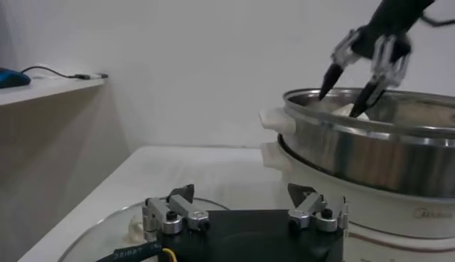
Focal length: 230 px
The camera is 0.287m above the table.
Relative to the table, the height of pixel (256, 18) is 0.368m.
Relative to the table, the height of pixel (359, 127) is 0.213m.
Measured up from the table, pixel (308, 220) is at 0.196m.
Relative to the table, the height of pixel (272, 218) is 0.192m.
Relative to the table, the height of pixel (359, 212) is 0.110m.
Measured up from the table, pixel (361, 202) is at 0.126m.
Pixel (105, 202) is 0.000m above the table.
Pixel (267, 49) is 0.293m above the table.
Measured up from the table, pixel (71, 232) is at 0.000m.
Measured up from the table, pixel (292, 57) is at 0.270m.
